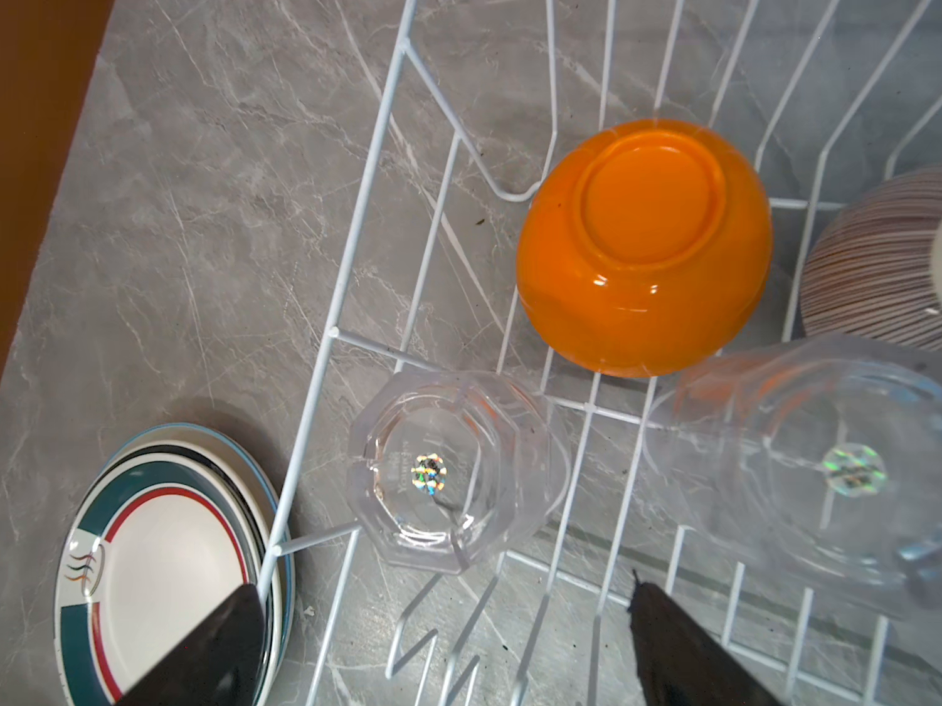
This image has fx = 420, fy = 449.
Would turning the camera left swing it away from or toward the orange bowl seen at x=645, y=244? away from
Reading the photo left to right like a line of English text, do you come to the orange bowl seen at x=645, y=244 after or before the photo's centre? after
